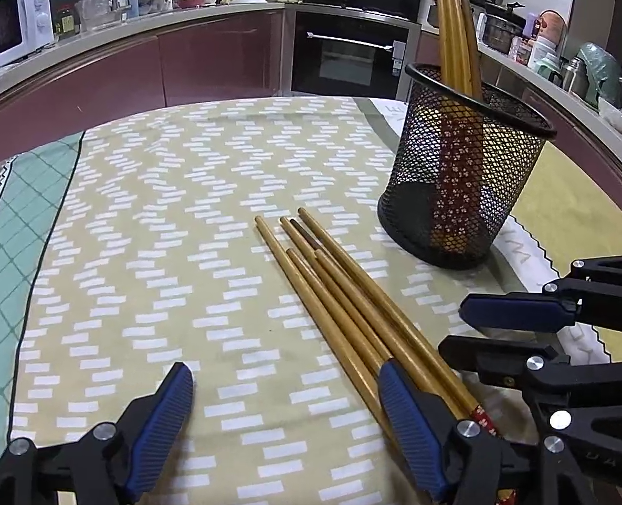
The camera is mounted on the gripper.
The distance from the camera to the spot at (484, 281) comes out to 177 millimeters.
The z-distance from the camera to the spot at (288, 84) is 2172 millimeters.
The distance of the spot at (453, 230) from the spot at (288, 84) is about 2367 millimeters.
